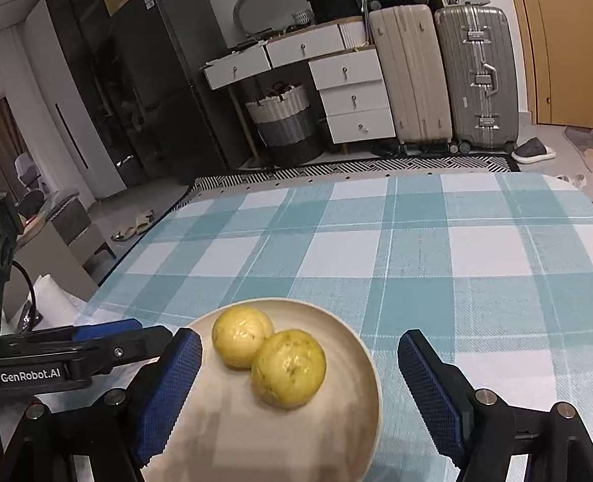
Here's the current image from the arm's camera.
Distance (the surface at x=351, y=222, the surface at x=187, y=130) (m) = 1.92
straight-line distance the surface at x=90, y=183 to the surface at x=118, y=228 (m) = 1.45
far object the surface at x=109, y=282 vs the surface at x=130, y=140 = surface at x=130, y=140
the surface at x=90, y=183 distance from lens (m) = 2.93
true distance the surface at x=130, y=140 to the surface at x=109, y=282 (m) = 2.43
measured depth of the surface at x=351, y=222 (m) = 0.38
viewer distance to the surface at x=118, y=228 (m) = 2.08
